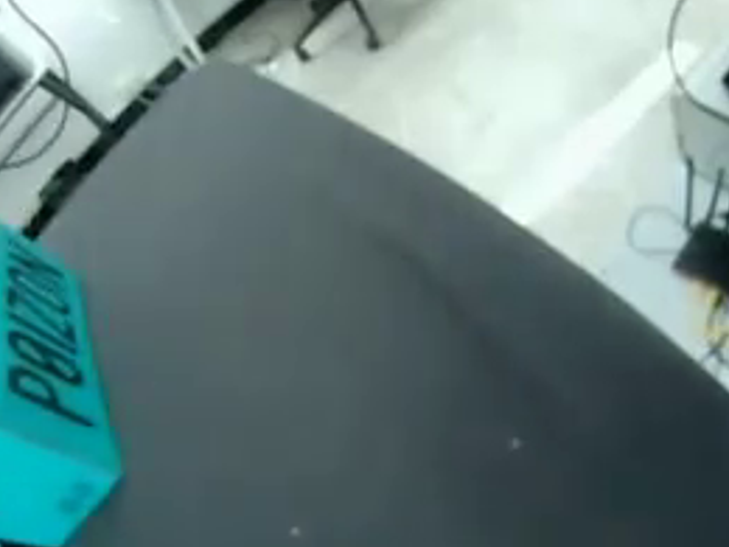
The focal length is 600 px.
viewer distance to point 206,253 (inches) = 24.7
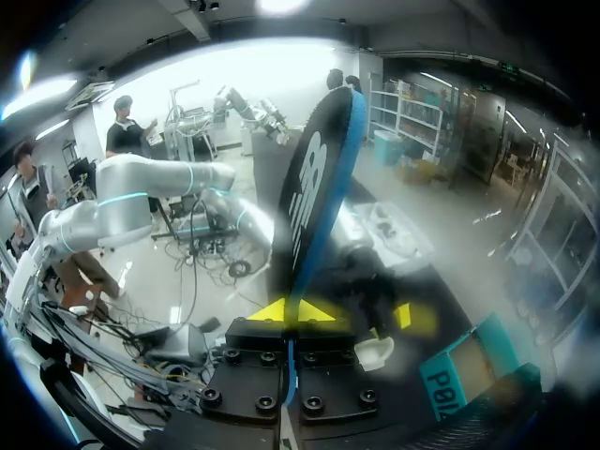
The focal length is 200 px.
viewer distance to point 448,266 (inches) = 63.0
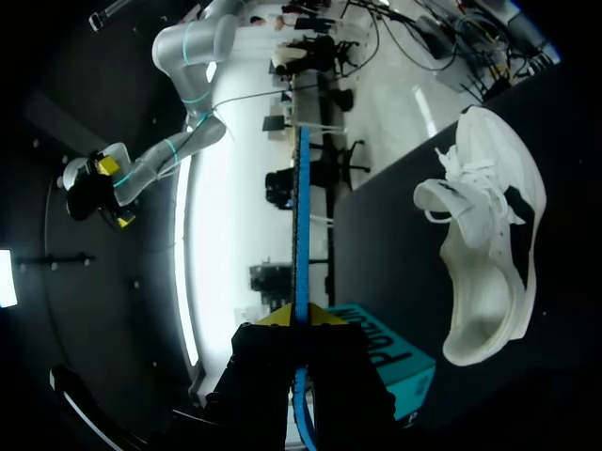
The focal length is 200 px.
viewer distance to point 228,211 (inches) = 120.5
